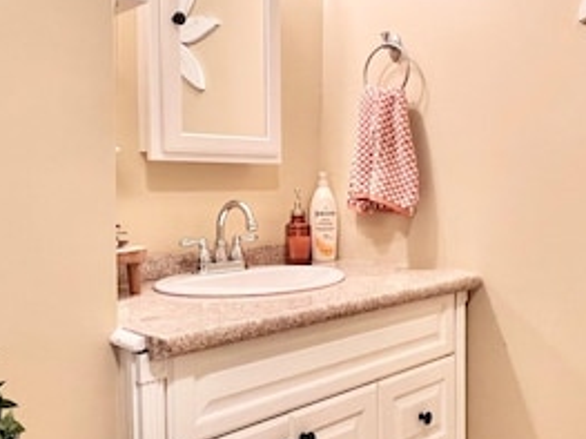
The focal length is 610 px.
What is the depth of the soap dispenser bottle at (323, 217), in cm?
190.2
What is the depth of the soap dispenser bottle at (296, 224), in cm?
190.0
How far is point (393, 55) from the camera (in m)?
1.805
